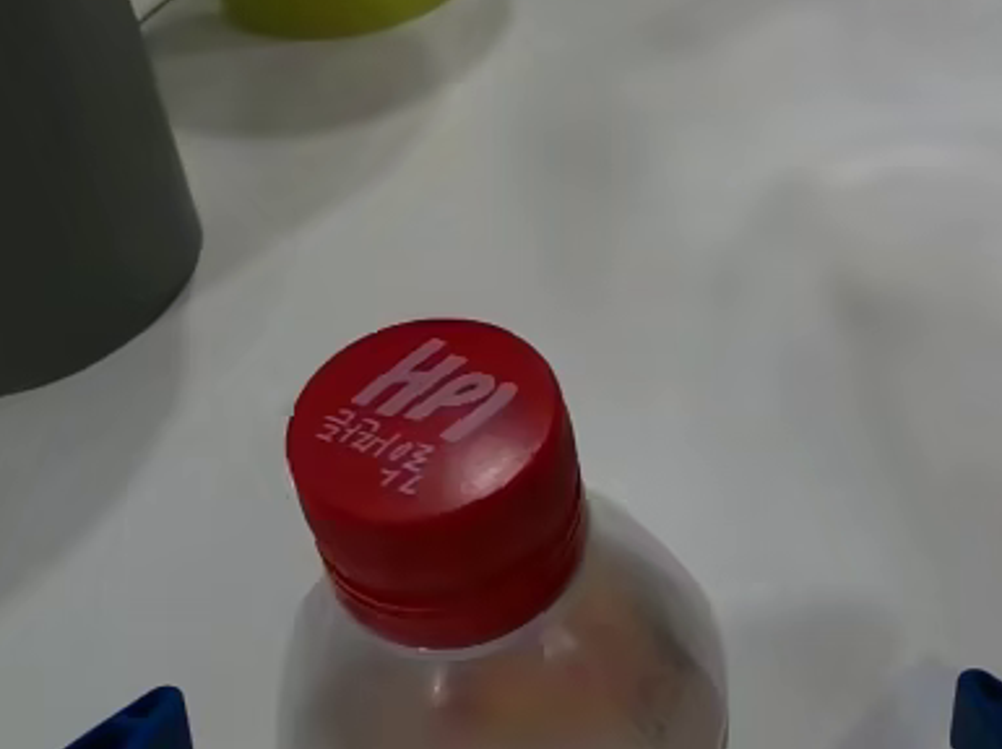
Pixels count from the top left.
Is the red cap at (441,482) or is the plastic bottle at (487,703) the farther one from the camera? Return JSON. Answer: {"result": "plastic bottle"}
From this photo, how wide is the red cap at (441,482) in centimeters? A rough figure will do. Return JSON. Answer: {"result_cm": 3}
